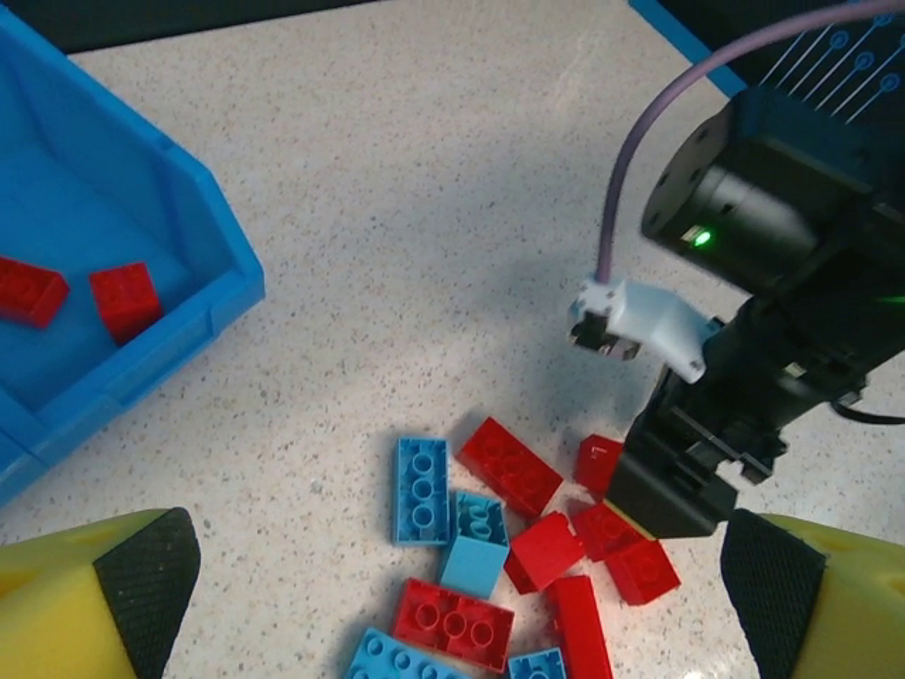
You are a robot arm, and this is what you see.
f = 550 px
### how far left-right is the light blue brick @ (385, 659) relative to the hand
Use cm. Just the number. Positive means right.
-3.9

### How far forward of the tool tip is the light blue brick @ (385, 659), along the tool axis, in cm? Just the number.
11.2

### How much should the hand move up or down, in its own frame, to line up with the light blue brick @ (385, 659), in cm? Just the number. Count down as positive.
+20.9

